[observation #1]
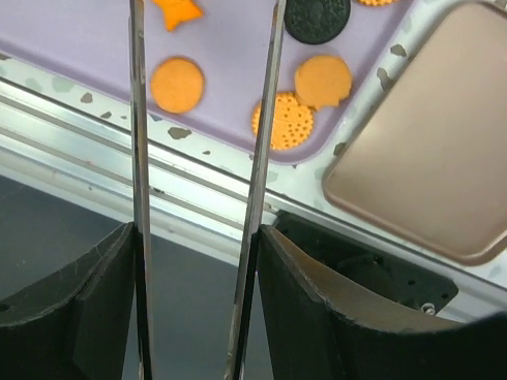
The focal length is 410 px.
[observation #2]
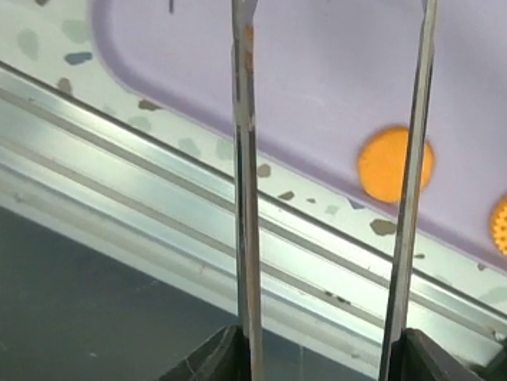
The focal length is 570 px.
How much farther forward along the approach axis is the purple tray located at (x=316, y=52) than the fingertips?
7.6in
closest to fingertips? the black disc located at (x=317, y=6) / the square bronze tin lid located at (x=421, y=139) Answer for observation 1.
the black disc
